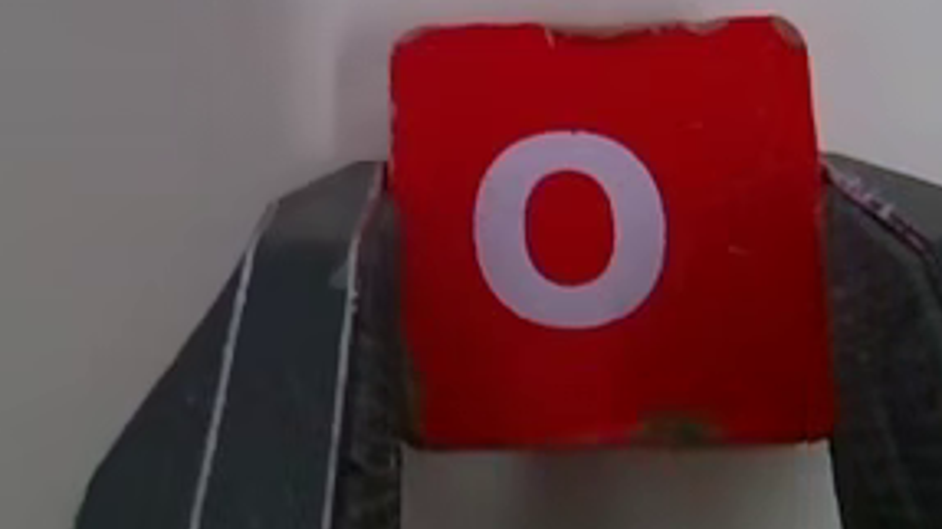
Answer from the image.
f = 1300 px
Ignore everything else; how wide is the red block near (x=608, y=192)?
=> 3.0 cm.
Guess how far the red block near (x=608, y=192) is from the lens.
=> 9.6 cm.
